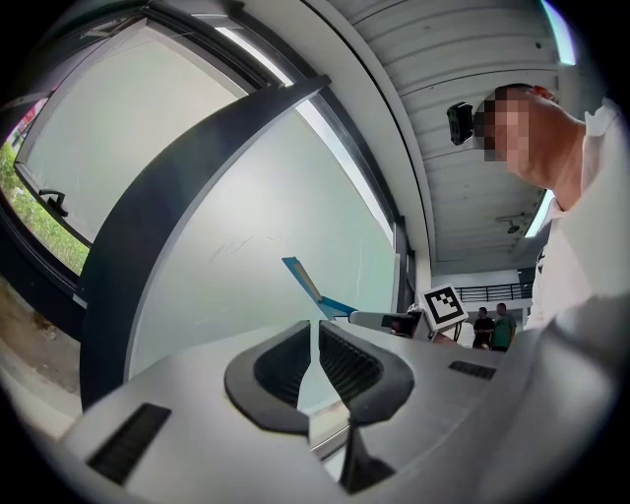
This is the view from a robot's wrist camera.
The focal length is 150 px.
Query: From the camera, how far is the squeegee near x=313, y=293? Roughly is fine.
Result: ~25 cm
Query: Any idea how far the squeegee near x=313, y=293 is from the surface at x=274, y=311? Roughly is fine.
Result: ~23 cm
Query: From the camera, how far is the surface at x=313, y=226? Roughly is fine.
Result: ~58 cm
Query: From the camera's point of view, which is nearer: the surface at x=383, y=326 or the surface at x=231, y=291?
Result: The surface at x=383, y=326
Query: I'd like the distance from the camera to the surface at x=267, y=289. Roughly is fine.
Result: ~41 cm
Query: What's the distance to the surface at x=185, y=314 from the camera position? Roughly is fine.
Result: ~25 cm
